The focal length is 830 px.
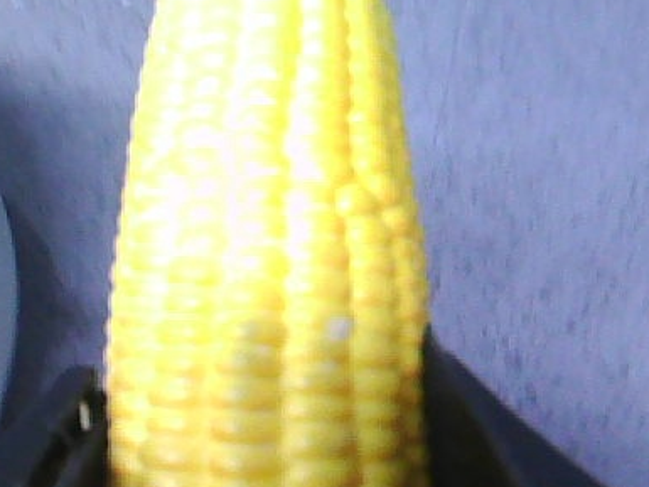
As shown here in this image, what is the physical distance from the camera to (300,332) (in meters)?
0.087

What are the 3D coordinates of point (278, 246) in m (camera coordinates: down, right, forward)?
(0.000, -0.005, 0.090)

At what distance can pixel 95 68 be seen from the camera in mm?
368

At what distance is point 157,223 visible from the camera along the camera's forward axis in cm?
9.4

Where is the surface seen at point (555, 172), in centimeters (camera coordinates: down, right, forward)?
(-2.9, 9.1, 34.1)

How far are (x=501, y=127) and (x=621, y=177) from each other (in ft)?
0.162

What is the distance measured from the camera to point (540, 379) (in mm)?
304

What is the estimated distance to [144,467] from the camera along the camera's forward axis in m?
0.086

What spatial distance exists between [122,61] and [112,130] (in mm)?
38

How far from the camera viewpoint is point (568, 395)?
0.301 metres

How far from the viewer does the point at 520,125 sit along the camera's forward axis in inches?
13.82

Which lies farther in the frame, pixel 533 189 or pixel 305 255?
pixel 533 189

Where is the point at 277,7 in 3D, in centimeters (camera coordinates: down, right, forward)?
(-3.0, -0.6, 10.3)

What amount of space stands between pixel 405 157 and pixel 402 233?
0.47 inches

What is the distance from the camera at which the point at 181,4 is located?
0.106 metres

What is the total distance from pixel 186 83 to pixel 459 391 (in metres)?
0.048

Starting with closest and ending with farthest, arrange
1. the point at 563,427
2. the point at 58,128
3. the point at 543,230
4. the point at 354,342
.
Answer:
the point at 354,342 < the point at 563,427 < the point at 543,230 < the point at 58,128

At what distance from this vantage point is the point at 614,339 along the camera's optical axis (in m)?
0.310

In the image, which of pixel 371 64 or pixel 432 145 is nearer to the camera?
pixel 371 64

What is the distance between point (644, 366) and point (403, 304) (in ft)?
0.771

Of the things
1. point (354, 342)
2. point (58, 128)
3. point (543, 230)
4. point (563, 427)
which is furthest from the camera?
point (58, 128)

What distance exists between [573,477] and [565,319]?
0.243m
